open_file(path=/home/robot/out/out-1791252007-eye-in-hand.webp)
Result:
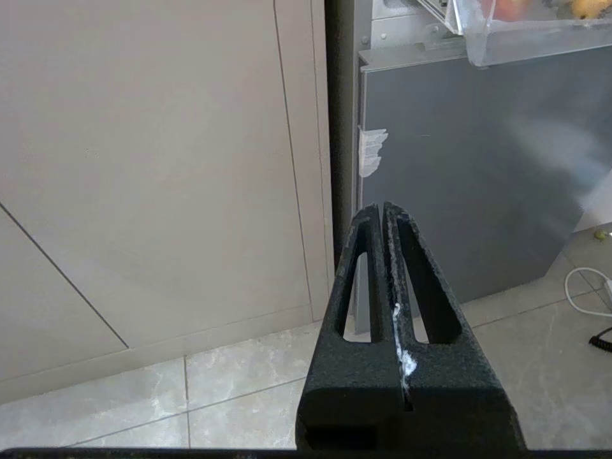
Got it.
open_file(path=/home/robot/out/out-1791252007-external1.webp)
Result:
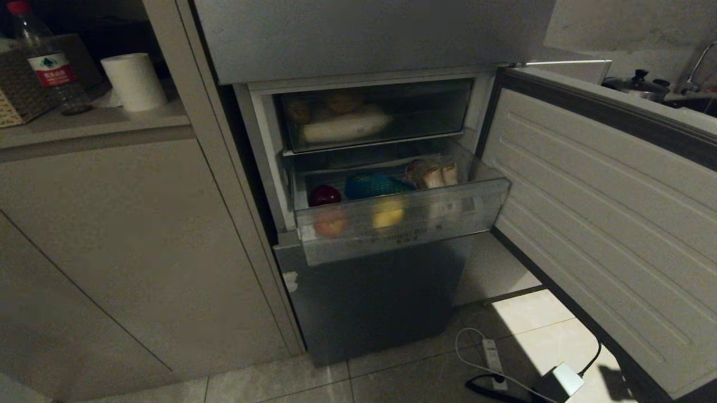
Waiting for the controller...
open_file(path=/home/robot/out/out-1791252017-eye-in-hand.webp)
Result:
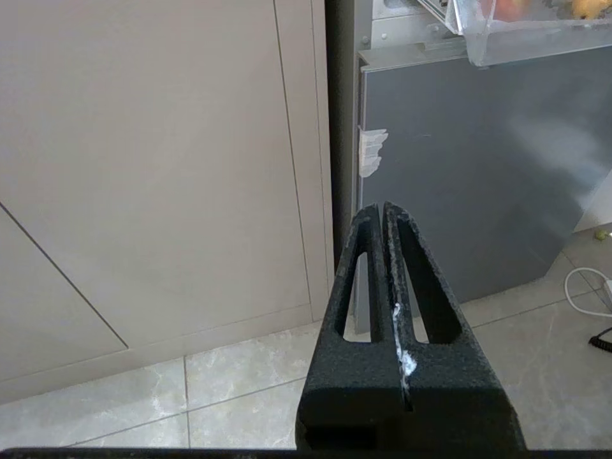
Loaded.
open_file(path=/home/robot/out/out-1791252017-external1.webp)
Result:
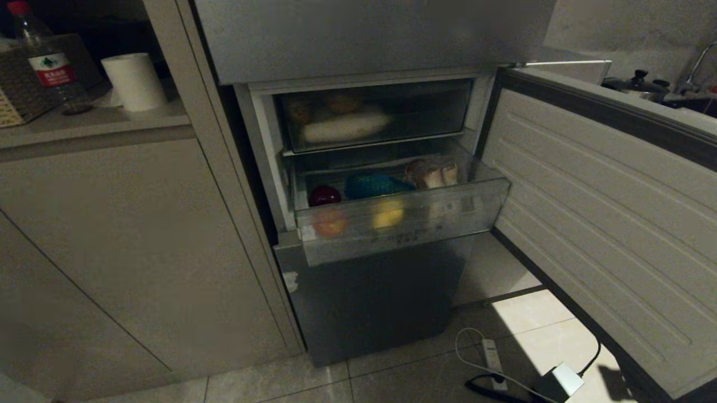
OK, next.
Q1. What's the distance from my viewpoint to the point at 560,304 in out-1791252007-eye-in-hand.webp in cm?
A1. Its depth is about 113.3 centimetres.

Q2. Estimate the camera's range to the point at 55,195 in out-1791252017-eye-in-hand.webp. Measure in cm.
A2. Estimated at 66.2 centimetres.

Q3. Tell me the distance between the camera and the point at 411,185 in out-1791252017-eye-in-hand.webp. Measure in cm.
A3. The camera is 73.2 centimetres from the point at 411,185 in out-1791252017-eye-in-hand.webp.

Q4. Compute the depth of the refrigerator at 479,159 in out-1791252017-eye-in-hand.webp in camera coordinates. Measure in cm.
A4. Maybe 72.5 centimetres.

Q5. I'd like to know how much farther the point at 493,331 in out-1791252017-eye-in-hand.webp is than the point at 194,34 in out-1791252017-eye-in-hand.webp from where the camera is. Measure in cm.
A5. The point at 493,331 in out-1791252017-eye-in-hand.webp is 56.0 centimetres farther back.

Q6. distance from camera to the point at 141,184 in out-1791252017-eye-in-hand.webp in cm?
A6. Depth: 68.9 centimetres.

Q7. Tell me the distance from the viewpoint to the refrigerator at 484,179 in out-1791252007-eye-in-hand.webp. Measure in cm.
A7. Close to 77.2 centimetres.

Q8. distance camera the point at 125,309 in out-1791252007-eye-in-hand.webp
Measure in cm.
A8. It's roughly 91.1 centimetres from the lens.

